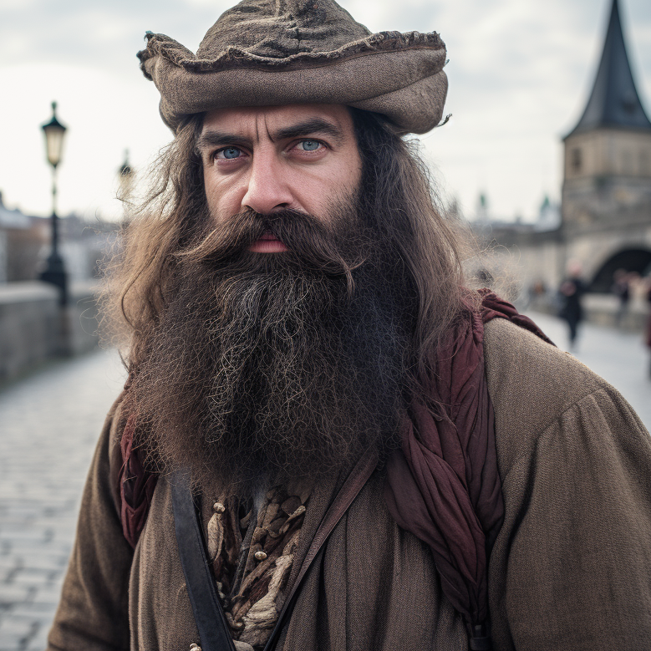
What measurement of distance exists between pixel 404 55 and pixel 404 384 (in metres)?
0.72

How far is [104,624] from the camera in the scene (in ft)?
5.25

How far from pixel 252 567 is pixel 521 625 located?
0.52 metres

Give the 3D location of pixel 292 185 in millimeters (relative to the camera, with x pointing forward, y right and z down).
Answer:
(1596, -76, -320)

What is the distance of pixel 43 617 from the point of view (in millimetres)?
3179

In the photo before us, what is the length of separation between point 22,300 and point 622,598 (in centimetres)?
1072

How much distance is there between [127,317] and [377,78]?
0.91 m

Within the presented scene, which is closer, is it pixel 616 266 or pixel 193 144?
pixel 193 144

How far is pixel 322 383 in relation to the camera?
151 cm

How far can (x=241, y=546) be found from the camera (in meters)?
1.44

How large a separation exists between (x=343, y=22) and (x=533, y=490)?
43.0 inches

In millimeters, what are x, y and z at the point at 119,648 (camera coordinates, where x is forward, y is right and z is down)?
(1625, -495, 774)

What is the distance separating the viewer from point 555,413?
4.16 feet

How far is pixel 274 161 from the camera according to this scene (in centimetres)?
158

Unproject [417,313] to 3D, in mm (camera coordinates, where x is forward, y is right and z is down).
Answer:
(1586, 207, -26)

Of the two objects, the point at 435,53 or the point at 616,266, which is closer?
the point at 435,53

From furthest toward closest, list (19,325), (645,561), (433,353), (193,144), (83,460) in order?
(19,325)
(83,460)
(193,144)
(433,353)
(645,561)

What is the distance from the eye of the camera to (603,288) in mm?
45386

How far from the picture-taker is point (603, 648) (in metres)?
1.14

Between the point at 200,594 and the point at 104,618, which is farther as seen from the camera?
the point at 104,618

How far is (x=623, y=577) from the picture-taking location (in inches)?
45.0

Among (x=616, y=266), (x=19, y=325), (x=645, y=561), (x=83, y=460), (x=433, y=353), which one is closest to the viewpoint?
(x=645, y=561)

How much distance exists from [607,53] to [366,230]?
7043 cm
